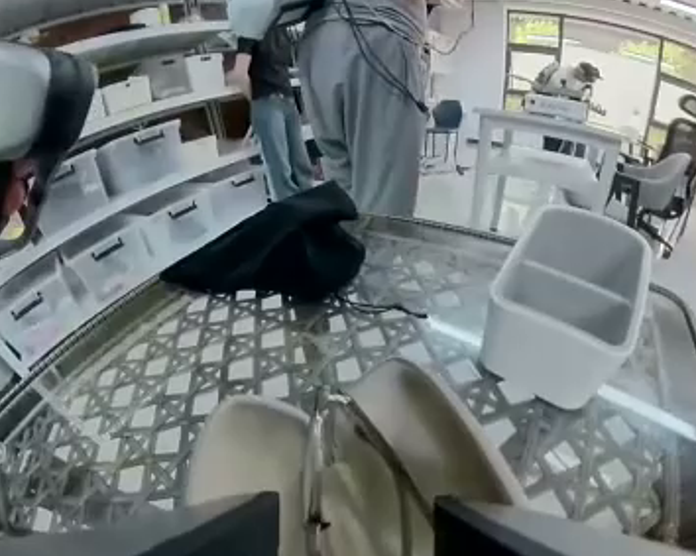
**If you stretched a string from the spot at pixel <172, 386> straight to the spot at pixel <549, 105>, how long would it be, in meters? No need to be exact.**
about 1.56 meters

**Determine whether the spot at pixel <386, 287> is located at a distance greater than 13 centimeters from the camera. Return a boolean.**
true

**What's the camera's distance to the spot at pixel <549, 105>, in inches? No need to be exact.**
about 42 inches

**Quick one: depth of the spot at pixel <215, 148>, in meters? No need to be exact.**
about 1.82 meters

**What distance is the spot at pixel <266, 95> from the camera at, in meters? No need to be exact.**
about 1.72 meters

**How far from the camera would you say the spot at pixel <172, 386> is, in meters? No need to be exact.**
about 0.23 meters

